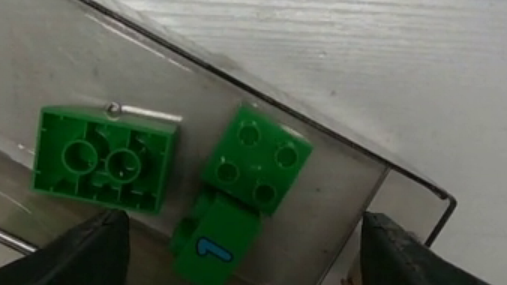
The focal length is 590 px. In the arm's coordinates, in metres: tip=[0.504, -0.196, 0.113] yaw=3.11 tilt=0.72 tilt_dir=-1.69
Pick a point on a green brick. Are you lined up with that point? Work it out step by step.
Green brick: at (102, 159)
Where the gripper would land if lowered straight down: (237, 174)
Error right in the image ≈ -0.049 m
Error up in the image ≈ 0.005 m
Image right, in the arm's axes = (cos(yaw), sin(yaw)) = (cos(3.11), sin(3.11)) = (-1.000, 0.032)
Image up, in the arm's axes = (-sin(yaw), cos(yaw)) = (-0.032, -1.000)
Move = error right × image right + error up × image up = -0.049 × (-1.000, 0.032) + 0.005 × (-0.032, -1.000) = (0.049, -0.007) m
Target = tip + move = (0.504, -0.196) + (0.049, -0.007) = (0.553, -0.203) m
Length of the move = √(0.049² + (-0.007)²) = 0.049 m
Lined up (within 0.02 m)? 0.049 ≥ 0.02, so no
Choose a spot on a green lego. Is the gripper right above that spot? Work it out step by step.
Green lego: at (212, 239)
Where the gripper would land if lowered straight down: (237, 174)
Error right in the image ≈ -0.009 m
Error up in the image ≈ -0.021 m
Image right, in the arm's axes = (cos(yaw), sin(yaw)) = (cos(3.11), sin(3.11)) = (-1.000, 0.032)
Image up, in the arm's axes = (-sin(yaw), cos(yaw)) = (-0.032, -1.000)
Move = error right × image right + error up × image up = -0.009 × (-1.000, 0.032) + (-0.021) × (-0.032, -1.000) = (0.010, 0.021) m
Target = tip + move = (0.504, -0.196) + (0.010, 0.021) = (0.514, -0.175) m
Length of the move = √(0.010² + 0.021²) = 0.023 m
Lined up (within 0.02 m)? 0.023 ≥ 0.02, so no
